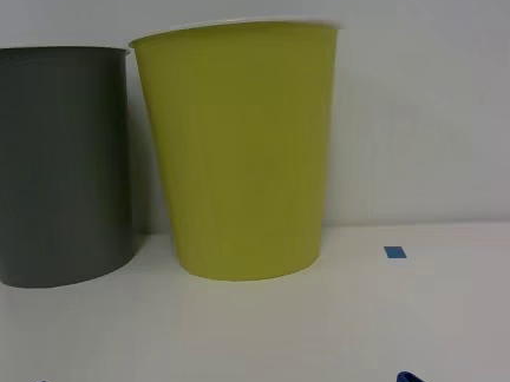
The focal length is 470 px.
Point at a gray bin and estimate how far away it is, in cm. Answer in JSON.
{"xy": [43, 159], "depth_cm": 43.3}
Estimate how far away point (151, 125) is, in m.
0.457
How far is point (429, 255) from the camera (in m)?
0.488
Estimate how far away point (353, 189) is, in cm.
58.9
